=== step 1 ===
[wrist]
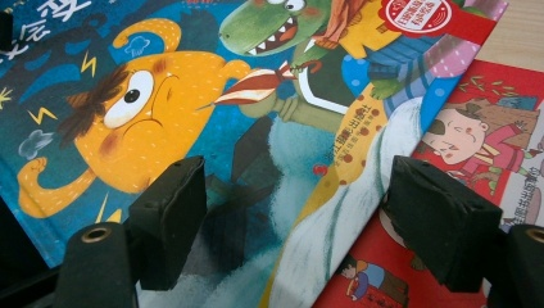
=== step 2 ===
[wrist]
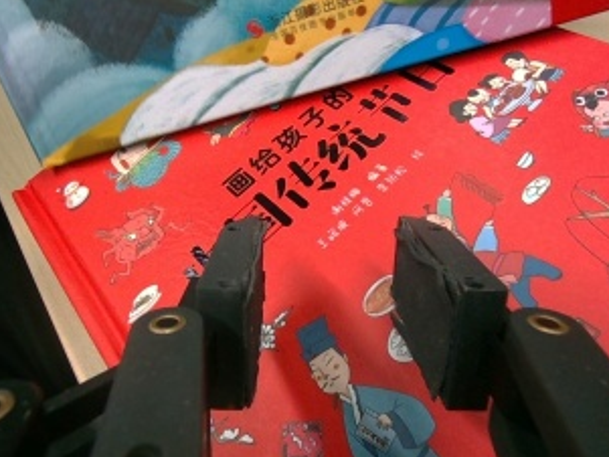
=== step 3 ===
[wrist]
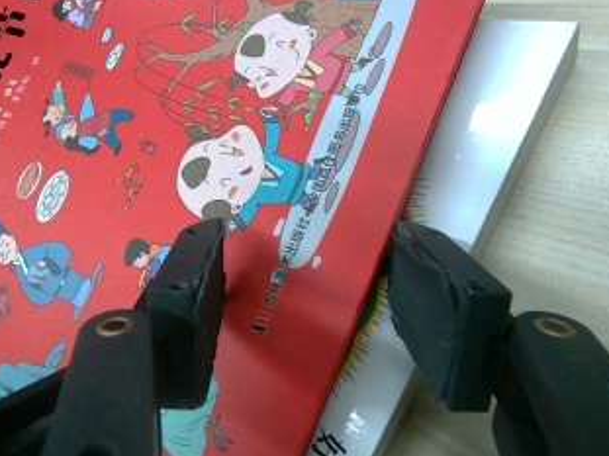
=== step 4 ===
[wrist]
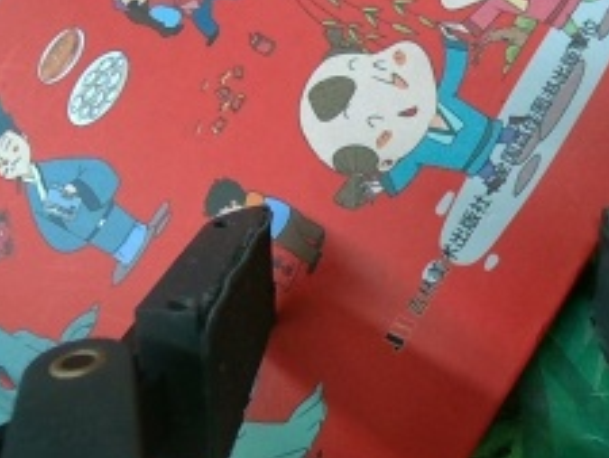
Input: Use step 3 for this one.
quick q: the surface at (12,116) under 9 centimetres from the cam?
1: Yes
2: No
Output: 2
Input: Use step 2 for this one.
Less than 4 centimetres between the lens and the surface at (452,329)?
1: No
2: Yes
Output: 1
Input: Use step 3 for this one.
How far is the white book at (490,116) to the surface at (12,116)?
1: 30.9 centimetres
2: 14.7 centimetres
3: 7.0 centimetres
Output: 2
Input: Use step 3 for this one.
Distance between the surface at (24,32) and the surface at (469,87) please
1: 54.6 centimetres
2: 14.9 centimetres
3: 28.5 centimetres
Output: 2
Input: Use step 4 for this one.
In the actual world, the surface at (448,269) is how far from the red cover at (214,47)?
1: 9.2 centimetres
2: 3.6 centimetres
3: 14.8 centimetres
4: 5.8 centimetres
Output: 4
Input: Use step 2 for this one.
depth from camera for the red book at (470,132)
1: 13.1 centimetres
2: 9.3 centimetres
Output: 1
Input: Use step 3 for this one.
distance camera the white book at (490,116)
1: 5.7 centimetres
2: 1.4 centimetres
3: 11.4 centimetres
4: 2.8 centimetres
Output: 3
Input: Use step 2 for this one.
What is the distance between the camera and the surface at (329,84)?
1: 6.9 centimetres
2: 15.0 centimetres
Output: 2
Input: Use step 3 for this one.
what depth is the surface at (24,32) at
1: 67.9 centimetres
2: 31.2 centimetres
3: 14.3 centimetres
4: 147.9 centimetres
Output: 3
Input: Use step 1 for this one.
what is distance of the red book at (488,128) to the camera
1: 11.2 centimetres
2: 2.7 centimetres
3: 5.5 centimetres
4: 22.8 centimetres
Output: 1
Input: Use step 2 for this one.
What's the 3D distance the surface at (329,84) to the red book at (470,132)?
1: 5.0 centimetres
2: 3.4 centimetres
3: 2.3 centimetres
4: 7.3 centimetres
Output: 1
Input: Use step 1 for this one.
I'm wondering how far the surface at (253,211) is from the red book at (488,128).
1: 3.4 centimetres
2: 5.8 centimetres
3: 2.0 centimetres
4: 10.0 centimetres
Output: 4
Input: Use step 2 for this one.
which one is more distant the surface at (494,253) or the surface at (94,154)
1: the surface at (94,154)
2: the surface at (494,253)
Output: 1
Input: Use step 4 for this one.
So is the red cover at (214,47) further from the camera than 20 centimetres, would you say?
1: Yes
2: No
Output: 2
